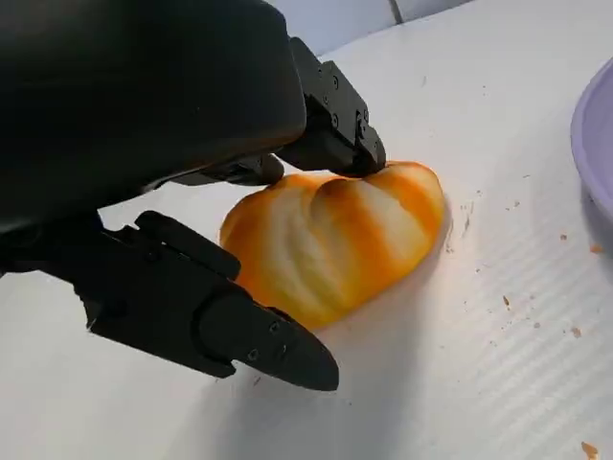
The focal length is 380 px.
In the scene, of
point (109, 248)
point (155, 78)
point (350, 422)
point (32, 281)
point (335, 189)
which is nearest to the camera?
point (155, 78)

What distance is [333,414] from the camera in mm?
125

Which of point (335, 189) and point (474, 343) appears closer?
point (474, 343)

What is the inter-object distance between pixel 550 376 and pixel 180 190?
339 mm

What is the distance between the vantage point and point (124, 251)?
0.080 meters

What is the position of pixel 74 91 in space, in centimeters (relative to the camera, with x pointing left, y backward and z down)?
(3.3, -5.2, -1.9)

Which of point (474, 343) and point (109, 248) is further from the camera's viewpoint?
point (474, 343)

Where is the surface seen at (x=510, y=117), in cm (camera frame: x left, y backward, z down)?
(-10.7, -20.2, -6.2)

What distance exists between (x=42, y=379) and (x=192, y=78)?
249 millimetres

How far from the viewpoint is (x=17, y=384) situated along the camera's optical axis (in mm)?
238

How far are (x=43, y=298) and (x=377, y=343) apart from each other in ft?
1.063

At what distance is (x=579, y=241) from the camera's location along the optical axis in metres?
0.130

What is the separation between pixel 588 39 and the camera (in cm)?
22.3

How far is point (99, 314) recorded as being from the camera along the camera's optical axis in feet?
0.257

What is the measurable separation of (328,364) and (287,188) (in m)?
0.075

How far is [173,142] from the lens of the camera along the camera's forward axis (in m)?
0.061

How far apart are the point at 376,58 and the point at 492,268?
306 millimetres

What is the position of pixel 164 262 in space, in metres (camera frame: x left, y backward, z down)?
(0.033, -0.085, 0.007)

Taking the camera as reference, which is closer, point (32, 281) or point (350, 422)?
point (350, 422)

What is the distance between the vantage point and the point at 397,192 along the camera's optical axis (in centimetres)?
15.1

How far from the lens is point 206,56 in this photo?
0.064 metres

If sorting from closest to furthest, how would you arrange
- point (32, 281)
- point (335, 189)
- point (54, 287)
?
1. point (335, 189)
2. point (54, 287)
3. point (32, 281)

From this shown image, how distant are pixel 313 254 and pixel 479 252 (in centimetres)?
6.5
